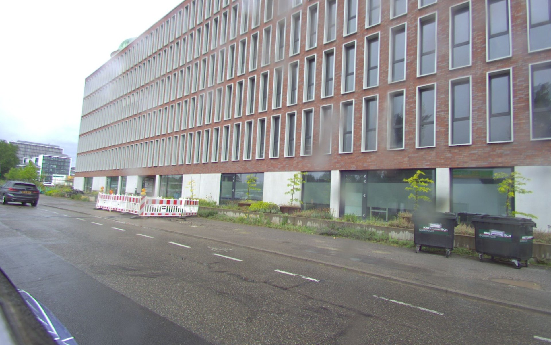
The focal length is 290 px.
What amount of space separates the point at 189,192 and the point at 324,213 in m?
15.9

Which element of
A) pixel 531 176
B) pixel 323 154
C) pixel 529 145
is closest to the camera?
pixel 531 176

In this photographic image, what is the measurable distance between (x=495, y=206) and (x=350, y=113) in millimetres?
8845

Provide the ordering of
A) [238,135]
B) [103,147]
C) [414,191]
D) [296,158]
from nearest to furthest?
[414,191] < [296,158] < [238,135] < [103,147]

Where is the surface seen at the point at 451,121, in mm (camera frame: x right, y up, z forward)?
(8015, 2149, 12721)

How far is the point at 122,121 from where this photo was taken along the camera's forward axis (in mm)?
39119

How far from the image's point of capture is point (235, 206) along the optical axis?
18.8 m

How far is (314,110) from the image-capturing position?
57.7 ft

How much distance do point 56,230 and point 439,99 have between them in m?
15.7

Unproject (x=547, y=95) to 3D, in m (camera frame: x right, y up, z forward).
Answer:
(13.47, 3.61, 13.97)

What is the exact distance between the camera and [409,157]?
13.7 metres

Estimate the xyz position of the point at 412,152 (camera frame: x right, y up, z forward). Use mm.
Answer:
(6713, 869, 13630)

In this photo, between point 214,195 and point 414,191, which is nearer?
point 414,191

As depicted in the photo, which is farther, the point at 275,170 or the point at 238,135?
the point at 238,135

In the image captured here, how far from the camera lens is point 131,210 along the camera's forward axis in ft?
52.6

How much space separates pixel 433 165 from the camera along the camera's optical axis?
13.0 meters

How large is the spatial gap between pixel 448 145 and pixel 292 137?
9141 millimetres

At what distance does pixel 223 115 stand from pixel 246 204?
9227mm

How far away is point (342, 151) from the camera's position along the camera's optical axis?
52.5ft

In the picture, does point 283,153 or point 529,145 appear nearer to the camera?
point 529,145

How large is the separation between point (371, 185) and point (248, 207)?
7056 mm

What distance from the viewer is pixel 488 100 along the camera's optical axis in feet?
38.5

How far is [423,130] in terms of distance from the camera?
44.2 feet
